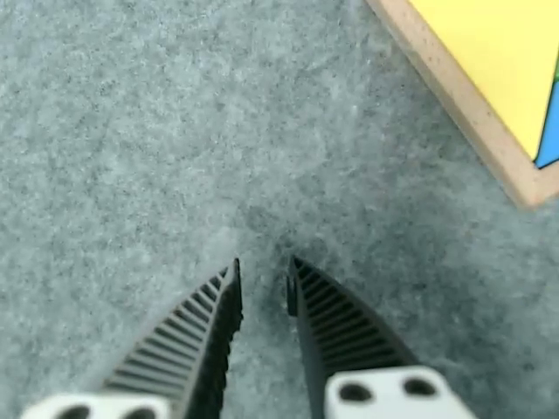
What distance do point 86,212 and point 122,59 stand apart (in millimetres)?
75

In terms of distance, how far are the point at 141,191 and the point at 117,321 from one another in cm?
5.5

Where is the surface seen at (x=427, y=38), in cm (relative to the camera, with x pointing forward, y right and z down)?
(15.7, 5.9, -6.9)

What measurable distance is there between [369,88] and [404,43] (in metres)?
0.022

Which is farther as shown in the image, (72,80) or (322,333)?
(72,80)

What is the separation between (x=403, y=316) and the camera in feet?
0.466

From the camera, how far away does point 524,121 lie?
143mm

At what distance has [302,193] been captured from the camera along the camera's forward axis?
0.158 meters

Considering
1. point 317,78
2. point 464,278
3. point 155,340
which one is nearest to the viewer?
point 155,340

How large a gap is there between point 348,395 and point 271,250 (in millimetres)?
85

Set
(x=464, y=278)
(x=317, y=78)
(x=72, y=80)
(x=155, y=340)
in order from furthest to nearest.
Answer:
(x=72, y=80)
(x=317, y=78)
(x=464, y=278)
(x=155, y=340)

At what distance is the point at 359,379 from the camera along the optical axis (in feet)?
0.241

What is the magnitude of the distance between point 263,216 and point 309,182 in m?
0.023

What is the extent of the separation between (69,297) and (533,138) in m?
0.193

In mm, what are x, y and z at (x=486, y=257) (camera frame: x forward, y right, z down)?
(142, 74, 16)

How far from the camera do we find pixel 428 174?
0.151 metres

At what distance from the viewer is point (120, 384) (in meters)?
0.077

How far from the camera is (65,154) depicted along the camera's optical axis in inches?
7.26

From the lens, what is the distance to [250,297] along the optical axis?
5.99 inches

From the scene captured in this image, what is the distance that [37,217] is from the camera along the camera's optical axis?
0.592ft

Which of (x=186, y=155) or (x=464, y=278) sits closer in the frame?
(x=464, y=278)

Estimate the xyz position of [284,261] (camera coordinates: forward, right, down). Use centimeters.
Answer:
(15.3, 0.2, 1.8)

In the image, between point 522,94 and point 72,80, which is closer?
point 522,94
